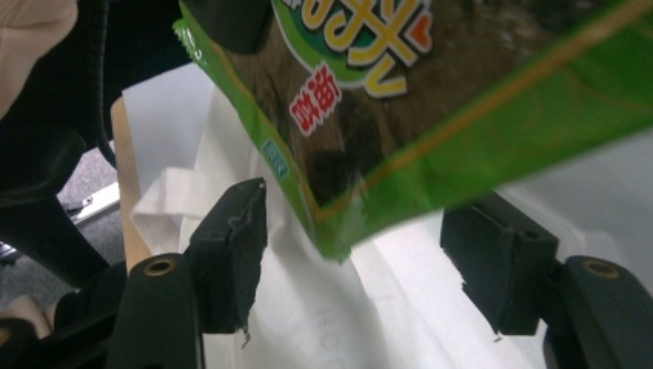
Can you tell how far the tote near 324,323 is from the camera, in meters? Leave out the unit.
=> 0.163
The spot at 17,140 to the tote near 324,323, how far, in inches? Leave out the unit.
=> 15.2
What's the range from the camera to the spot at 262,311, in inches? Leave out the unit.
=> 6.3
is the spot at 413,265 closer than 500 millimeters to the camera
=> yes
